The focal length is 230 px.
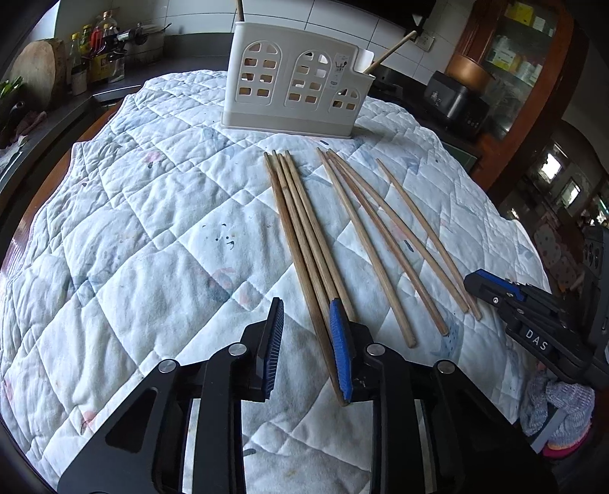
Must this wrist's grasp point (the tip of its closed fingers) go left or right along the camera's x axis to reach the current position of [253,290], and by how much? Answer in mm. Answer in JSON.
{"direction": "left", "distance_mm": 35}

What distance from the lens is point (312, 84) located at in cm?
24.0

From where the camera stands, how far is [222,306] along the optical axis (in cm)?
13.5

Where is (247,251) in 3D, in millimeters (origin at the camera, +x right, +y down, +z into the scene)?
(-43, 4, 163)

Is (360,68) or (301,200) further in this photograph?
(360,68)

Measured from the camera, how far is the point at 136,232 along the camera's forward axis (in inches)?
5.76

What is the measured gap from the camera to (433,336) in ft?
0.509

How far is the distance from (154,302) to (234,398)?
98mm

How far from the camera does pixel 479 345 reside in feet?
0.522

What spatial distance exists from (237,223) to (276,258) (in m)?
0.042

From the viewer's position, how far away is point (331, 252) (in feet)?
0.599

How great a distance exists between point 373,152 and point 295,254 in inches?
9.42

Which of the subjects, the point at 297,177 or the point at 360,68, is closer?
the point at 297,177

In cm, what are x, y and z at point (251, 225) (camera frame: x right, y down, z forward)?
(-4.3, -1.5, 17.7)

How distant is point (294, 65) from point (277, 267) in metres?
0.230

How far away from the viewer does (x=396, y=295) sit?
169mm

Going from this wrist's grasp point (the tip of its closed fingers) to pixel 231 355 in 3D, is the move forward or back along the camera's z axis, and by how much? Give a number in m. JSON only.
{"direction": "back", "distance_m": 0.058}

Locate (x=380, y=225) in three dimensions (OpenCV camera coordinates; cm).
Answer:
(7.0, -1.9, 21.5)

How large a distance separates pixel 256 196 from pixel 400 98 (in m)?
0.959

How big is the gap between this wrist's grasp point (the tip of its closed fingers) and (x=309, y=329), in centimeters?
2.1

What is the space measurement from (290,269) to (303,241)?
2.5 cm

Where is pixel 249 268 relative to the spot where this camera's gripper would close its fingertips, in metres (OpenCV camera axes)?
(-0.039, -0.019, 0.026)

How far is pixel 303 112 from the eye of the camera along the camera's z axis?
27.1 centimetres

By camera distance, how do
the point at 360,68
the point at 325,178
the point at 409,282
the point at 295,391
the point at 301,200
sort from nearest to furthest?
1. the point at 295,391
2. the point at 409,282
3. the point at 301,200
4. the point at 325,178
5. the point at 360,68

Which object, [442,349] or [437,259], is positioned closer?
[442,349]

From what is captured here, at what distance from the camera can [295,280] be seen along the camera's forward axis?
160 millimetres

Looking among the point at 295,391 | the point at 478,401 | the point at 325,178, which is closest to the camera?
the point at 478,401
